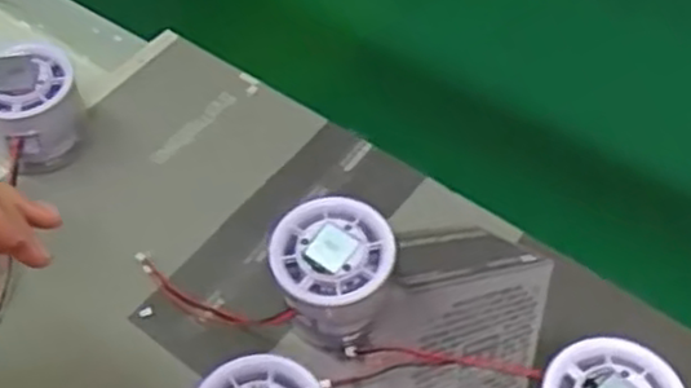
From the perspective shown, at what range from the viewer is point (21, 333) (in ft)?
1.545

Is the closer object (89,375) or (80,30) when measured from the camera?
(89,375)

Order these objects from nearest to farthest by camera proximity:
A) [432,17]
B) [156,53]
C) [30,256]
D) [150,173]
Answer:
[30,256]
[150,173]
[156,53]
[432,17]

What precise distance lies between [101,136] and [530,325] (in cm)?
28.2

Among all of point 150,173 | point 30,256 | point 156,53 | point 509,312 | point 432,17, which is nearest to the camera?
point 30,256

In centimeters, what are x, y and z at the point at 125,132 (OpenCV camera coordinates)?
(-13.7, -3.8, 55.3)

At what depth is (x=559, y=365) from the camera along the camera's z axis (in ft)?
1.282

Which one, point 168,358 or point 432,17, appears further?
point 432,17

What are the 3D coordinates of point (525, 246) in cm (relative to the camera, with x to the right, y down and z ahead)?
(9.7, 2.8, 49.0)

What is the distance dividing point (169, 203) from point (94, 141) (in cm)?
7.2

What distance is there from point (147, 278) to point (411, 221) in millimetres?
148

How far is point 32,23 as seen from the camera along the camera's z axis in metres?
0.636

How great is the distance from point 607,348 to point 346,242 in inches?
5.00

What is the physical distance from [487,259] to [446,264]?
2.2 cm

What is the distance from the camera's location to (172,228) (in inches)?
20.01

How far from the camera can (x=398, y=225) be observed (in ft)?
1.641

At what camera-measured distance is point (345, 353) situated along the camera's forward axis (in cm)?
45.2

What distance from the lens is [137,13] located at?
896 mm

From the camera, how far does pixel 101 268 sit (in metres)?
0.493

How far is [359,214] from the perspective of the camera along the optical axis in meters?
0.442

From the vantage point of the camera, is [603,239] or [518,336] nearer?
[518,336]

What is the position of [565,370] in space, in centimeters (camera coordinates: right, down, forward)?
(9.4, 7.6, 39.0)

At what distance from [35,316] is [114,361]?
0.057m
